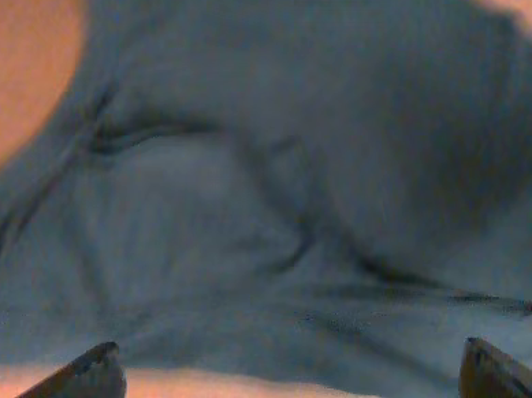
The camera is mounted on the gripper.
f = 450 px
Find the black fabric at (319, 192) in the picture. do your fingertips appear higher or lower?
lower
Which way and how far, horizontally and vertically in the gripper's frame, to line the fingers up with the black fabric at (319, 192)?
0.7 in to the right, 2.9 in down
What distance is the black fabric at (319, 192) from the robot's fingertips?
about 10.5 in
